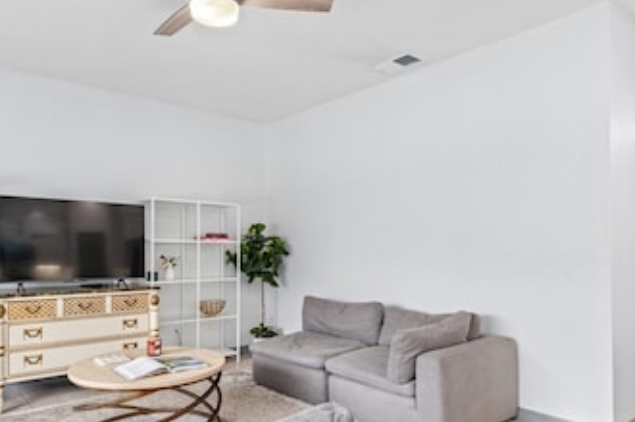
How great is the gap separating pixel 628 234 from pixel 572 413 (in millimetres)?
1263

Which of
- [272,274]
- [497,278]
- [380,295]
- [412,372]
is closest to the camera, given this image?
[412,372]

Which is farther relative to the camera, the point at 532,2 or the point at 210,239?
the point at 210,239

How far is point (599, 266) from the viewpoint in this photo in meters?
3.22

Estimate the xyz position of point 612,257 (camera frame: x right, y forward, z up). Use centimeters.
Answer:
(188, 319, -32)

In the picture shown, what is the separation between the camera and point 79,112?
15.5 ft

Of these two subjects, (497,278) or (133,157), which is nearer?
(497,278)

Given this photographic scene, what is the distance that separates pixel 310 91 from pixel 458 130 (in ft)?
5.32

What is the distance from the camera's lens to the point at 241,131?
237 inches

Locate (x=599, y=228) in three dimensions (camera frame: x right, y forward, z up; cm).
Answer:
(182, 325, -13)

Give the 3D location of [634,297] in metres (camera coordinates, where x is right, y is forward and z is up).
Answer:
(2.16, 3.40, -0.61)

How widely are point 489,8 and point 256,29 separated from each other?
159 centimetres

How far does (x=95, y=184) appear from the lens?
4772 millimetres

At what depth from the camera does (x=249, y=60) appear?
4249 millimetres

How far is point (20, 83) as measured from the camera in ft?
14.4

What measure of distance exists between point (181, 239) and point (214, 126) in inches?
57.3

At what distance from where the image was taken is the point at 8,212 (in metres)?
4.00

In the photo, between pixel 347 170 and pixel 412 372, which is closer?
pixel 412 372

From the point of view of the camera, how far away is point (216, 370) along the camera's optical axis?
2998 mm

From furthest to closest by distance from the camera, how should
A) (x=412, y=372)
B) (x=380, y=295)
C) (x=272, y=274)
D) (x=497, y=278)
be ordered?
(x=272, y=274), (x=380, y=295), (x=497, y=278), (x=412, y=372)

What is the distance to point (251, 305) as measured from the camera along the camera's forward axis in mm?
5961

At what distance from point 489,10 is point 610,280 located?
1916 millimetres

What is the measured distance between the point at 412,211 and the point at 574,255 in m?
1.41
